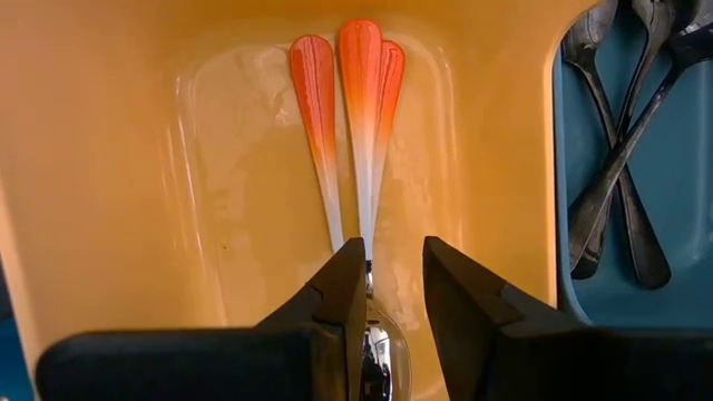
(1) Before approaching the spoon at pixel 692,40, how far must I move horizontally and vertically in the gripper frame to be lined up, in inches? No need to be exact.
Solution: You'd move 6 inches right and 3 inches up.
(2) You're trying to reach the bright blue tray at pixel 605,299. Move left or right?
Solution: right
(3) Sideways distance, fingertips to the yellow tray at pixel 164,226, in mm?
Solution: Close to 83 millimetres left.
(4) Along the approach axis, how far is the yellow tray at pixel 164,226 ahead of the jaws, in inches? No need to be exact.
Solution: That'd be 1 inch.
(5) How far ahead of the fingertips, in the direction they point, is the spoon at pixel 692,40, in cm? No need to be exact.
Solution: Roughly 9 centimetres.
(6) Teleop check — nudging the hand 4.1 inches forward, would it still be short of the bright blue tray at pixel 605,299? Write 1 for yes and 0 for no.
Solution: 0
